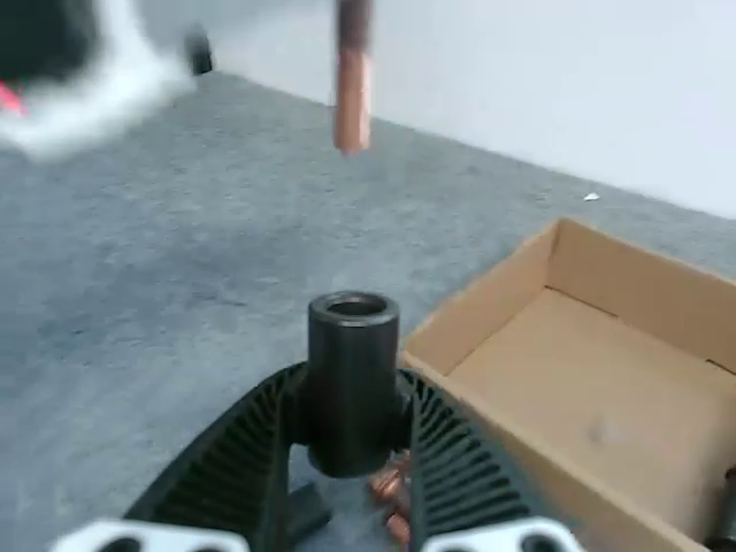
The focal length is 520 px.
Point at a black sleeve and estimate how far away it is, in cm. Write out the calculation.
Location: (352, 362)
Edges: (351, 291), (351, 476)
Size in pixels = 476 - 291 = 185 px
Real size ~ 4.2 cm
Distance from the camera = focal length * real size / size in pixels = 520 * 4.2 / 185 = 11.8 cm
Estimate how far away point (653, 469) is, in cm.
23.4
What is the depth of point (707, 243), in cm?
37.8
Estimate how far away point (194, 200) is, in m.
0.440
